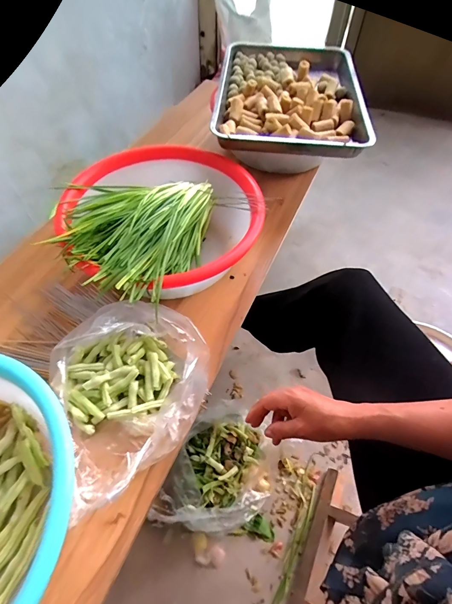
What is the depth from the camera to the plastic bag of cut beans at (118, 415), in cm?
47.1
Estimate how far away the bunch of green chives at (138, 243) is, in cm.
58.3
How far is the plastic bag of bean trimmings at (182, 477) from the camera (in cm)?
67.9
